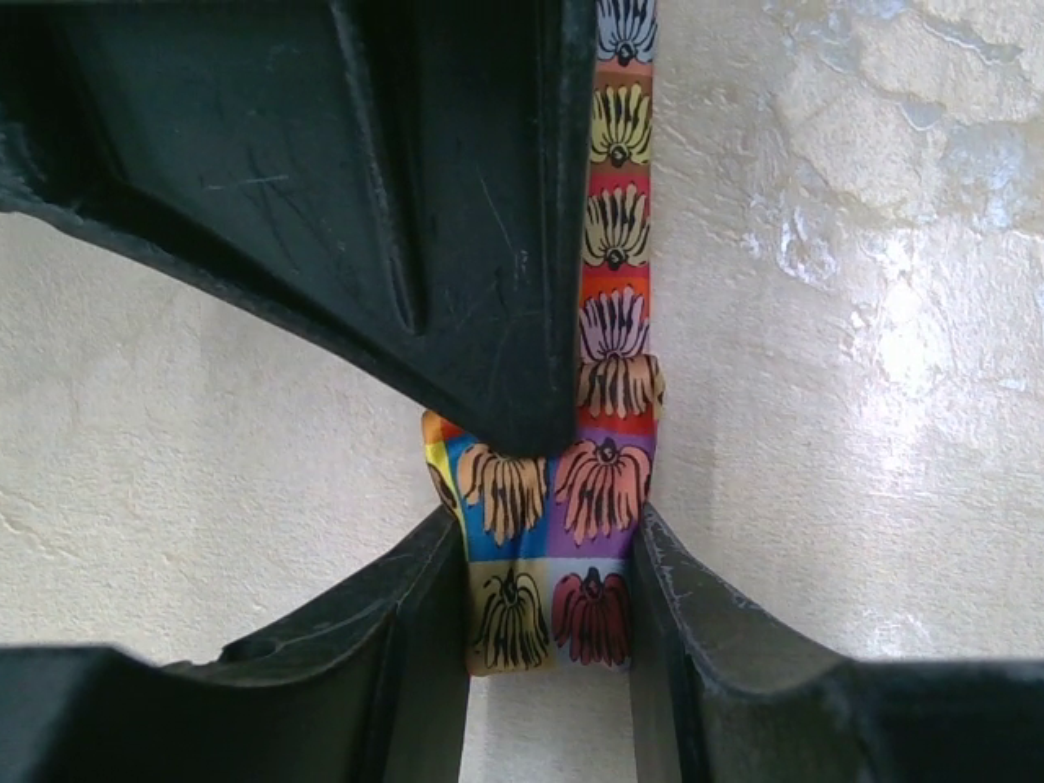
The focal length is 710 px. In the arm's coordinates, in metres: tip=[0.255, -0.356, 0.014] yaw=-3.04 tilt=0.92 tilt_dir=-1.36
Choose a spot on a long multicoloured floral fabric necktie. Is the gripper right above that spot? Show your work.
Long multicoloured floral fabric necktie: at (547, 513)
Going straight down, the gripper lands at: (553, 510)
Error right in the image ≈ 0.003 m
Error up in the image ≈ 0.002 m
Image right, in the arm's axes = (cos(yaw), sin(yaw)) = (cos(-3.04), sin(-3.04)) = (-0.995, -0.101)
Image up, in the arm's axes = (-sin(yaw), cos(yaw)) = (0.101, -0.995)
Move = error right × image right + error up × image up = 0.003 × (-0.995, -0.101) + 0.002 × (0.101, -0.995) = (-0.003, -0.002) m
Goal = tip + move = (0.255, -0.356) + (-0.003, -0.002) = (0.252, -0.358) m
Distance to move = √((-0.003)² + (-0.002)²) = 0.004 m
Lined up (within 0.02 m)? 0.004 < 0.02, so yes
